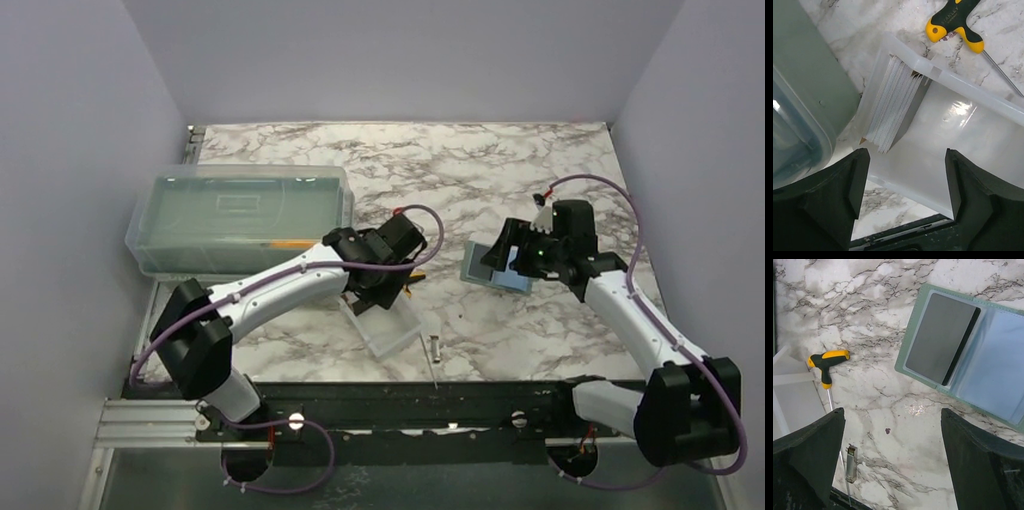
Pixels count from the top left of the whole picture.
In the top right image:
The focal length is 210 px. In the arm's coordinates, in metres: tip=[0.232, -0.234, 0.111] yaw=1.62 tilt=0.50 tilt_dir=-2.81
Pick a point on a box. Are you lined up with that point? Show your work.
Box: at (793, 78)
Where the gripper would land: (922, 111)
Error right in the image ~ -0.076 m
Error up in the image ~ 0.053 m
Image right, in the arm's axes = (cos(yaw), sin(yaw)) = (cos(1.62), sin(1.62)) = (-0.049, 0.999)
Image up, in the arm's axes = (-sin(yaw), cos(yaw)) = (-0.999, -0.049)
Move = error right * image right + error up * image up = -0.076 * (-0.049, 0.999) + 0.053 * (-0.999, -0.049) = (-0.049, -0.079) m
New position = tip + move = (0.232, -0.234) + (-0.049, -0.079) = (0.183, -0.313) m
Distance to move = sqrt((-0.049)**2 + (-0.079)**2) = 0.093 m
Lined up (within 0.02 m)? 0.093 >= 0.02, so no
